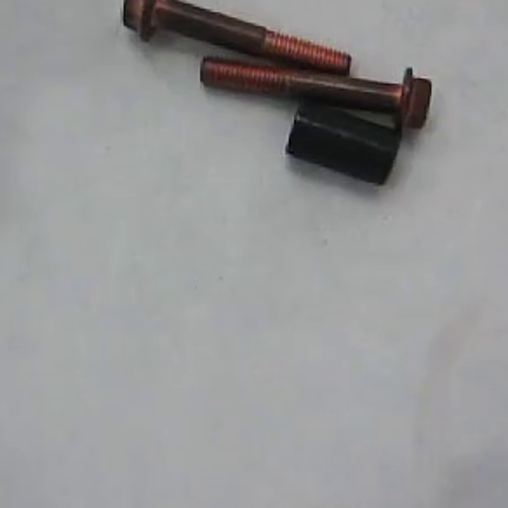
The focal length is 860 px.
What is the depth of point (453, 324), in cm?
26.9
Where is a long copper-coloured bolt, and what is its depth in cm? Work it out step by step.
Position in the image: (407, 100)
Edge pixels: (212, 57), (428, 102)
Span in the image = √((428 − 212)² + (102 − 57)²) = 221 px
Actual span ≈ 6.7 cm
Depth = focal length × actual span ÷ span in the image = 860 × 6.7 ÷ 221 = 26.1 cm
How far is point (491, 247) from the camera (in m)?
0.271
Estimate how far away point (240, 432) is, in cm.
26.3
